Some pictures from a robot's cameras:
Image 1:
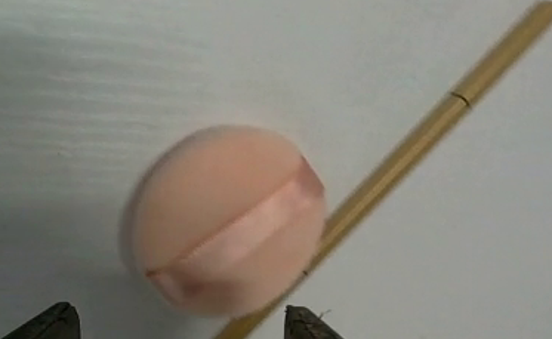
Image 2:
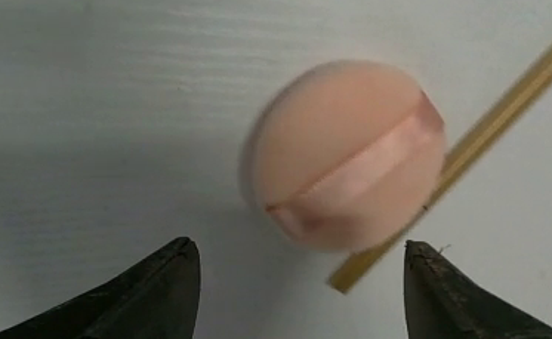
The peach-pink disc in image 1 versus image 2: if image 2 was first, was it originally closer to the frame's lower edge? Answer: no
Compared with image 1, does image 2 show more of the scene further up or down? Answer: down
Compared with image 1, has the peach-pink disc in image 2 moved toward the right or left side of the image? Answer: right
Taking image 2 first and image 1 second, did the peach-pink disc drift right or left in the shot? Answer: left
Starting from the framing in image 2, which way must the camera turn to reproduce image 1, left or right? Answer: right
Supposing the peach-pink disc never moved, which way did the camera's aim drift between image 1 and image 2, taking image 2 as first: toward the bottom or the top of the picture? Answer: the top
